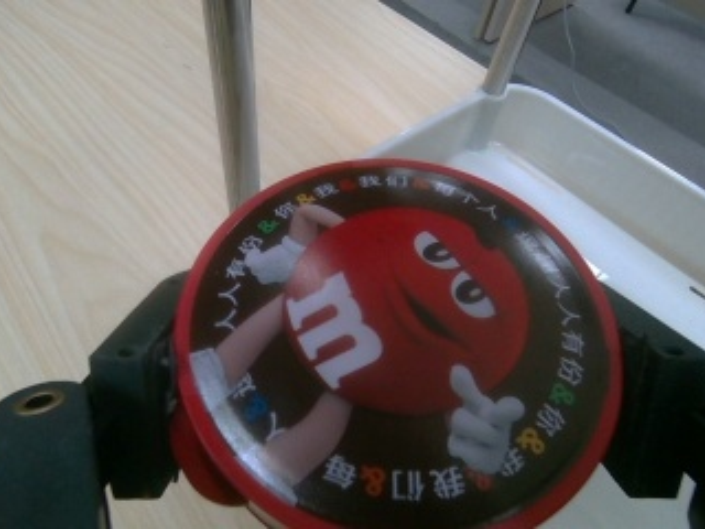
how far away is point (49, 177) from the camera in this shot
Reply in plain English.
The range from the camera to point (49, 177) is 28.6 centimeters.
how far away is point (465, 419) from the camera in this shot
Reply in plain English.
The range from the camera to point (465, 419) is 6.7 centimeters.
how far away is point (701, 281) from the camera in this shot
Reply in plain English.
The range from the camera to point (701, 281) is 24.5 centimeters.
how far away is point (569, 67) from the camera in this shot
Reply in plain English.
The range from the camera to point (569, 67) is 141.6 centimeters.
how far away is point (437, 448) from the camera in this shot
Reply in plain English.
The range from the camera to point (437, 448) is 6.5 centimeters.
